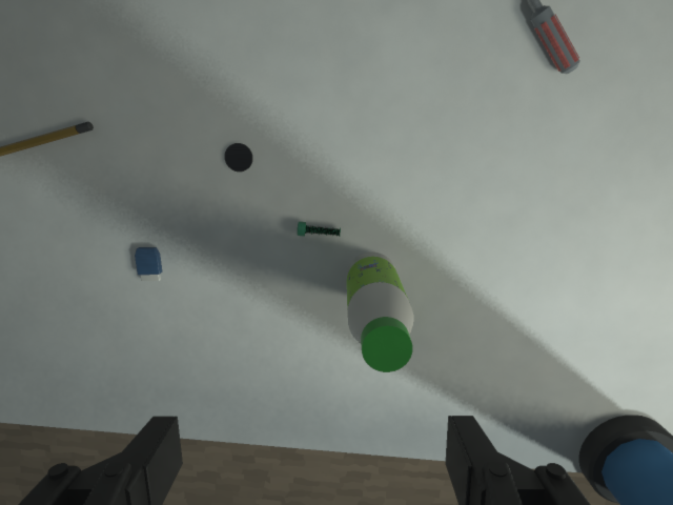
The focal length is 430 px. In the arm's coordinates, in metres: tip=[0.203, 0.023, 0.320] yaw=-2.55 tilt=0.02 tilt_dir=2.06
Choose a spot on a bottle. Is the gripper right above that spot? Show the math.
Bottle: at (379, 311)
Where the gripper would land: (331, 252)
Gap right in the image ≈ 0.032 m
Gap up in the image ≈ -0.007 m
Image right, in the arm's axes = (cos(yaw), sin(yaw)) = (cos(-2.55), sin(-2.55)) = (-0.830, -0.558)
Image up, in the arm's axes = (-sin(yaw), cos(yaw)) = (0.558, -0.830)
Move = gap right × image right + gap up × image up = 0.032 × (-0.830, -0.558) + (-0.007) × (0.558, -0.830) = (-0.030, -0.012) m
Goal = tip + move = (0.203, 0.023) + (-0.030, -0.012) = (0.173, 0.011) m
Length of the move = √((-0.030)² + (-0.012)²) = 0.032 m
Lined up (within 0.02 m)? 0.032 ≥ 0.02, so no
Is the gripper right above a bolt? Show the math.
Bolt: at (315, 229)
Where the gripper would land: (331, 252)
Gap right in the image ≈ -0.012 m
Gap up in the image ≈ 0.023 m
Image right, in the arm's axes = (cos(yaw), sin(yaw)) = (cos(-2.55), sin(-2.55)) = (-0.830, -0.558)
Image up, in the arm's axes = (-sin(yaw), cos(yaw)) = (0.558, -0.830)
Move = gap right × image right + gap up × image up = -0.012 × (-0.830, -0.558) + 0.023 × (0.558, -0.830) = (0.023, -0.012) m
Goal = tip + move = (0.203, 0.023) + (0.023, -0.012) = (0.226, 0.011) m
Length of the move = √(0.023² + (-0.012)²) = 0.026 m
Lined up (within 0.02 m)? 0.026 ≥ 0.02, so no
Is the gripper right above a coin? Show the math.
Coin: at (239, 157)
Where the gripper would land: (331, 252)
Gap right in the image ≈ -0.075 m
Gap up in the image ≈ 0.083 m
Image right, in the arm's axes = (cos(yaw), sin(yaw)) = (cos(-2.55), sin(-2.55)) = (-0.830, -0.558)
Image up, in the arm's axes = (-sin(yaw), cos(yaw)) = (0.558, -0.830)
Move = gap right × image right + gap up × image up = -0.075 × (-0.830, -0.558) + 0.083 × (0.558, -0.830) = (0.109, -0.027) m
Goal = tip + move = (0.203, 0.023) + (0.109, -0.027) = (0.312, -0.004) m
Length of the move = √(0.109² + (-0.027)²) = 0.112 m
Lined up (within 0.02 m)? 0.112 ≥ 0.02, so no
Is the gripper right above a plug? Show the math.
Plug: at (148, 263)
Where the gripper would land: (331, 252)
Gap right in the image ≈ -0.160 m
Gap up in the image ≈ -0.007 m
Image right, in the arm's axes = (cos(yaw), sin(yaw)) = (cos(-2.55), sin(-2.55)) = (-0.830, -0.558)
Image up, in the arm's axes = (-sin(yaw), cos(yaw)) = (0.558, -0.830)
Move = gap right × image right + gap up × image up = -0.160 × (-0.830, -0.558) + (-0.007) × (0.558, -0.830) = (0.129, 0.095) m
Goal = tip + move = (0.203, 0.023) + (0.129, 0.095) = (0.332, 0.118) m
Length of the move = √(0.129² + 0.095²) = 0.160 m
Lined up (within 0.02 m)? 0.160 ≥ 0.02, so no
